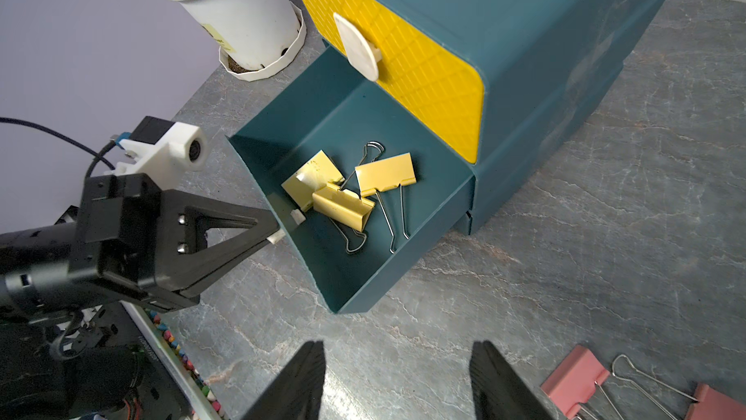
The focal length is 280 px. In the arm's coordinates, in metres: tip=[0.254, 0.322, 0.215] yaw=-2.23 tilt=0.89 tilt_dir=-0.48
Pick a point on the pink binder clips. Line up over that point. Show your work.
Pink binder clips: at (573, 377)
Spot straight below the gripper: (438, 341)
Error right in the image ≈ 0.112 m
Error up in the image ≈ -0.024 m
Image right, in the arm's axes = (cos(yaw), sin(yaw)) = (cos(-2.23), sin(-2.23)) = (-0.612, -0.790)
Image up, in the arm's axes = (-sin(yaw), cos(yaw)) = (0.790, -0.612)
Move = error right × image right + error up × image up = 0.112 × (-0.612, -0.790) + (-0.024) × (0.790, -0.612) = (-0.088, -0.074) m
Target = tip + move = (0.254, 0.322) + (-0.088, -0.074) = (0.166, 0.248) m
Length of the move = √((-0.088)² + (-0.074)²) = 0.115 m
Already lined up (within 0.02 m)? 0.115 ≥ 0.02, so no
